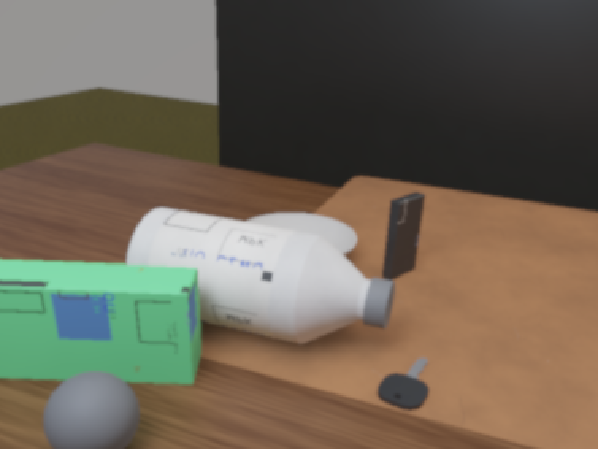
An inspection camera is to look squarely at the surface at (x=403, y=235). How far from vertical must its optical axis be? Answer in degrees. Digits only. 90
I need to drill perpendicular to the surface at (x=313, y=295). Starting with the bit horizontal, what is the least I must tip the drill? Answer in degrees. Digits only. 18
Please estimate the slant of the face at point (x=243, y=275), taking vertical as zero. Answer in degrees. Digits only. 30
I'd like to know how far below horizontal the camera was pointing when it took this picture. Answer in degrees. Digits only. 22
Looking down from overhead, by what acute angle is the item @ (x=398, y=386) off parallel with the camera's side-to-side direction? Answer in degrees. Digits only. 59
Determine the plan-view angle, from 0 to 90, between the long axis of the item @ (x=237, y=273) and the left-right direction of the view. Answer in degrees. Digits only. 20
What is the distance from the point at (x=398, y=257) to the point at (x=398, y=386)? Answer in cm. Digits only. 14.6
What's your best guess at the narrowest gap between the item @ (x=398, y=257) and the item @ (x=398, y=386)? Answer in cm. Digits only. 10.8
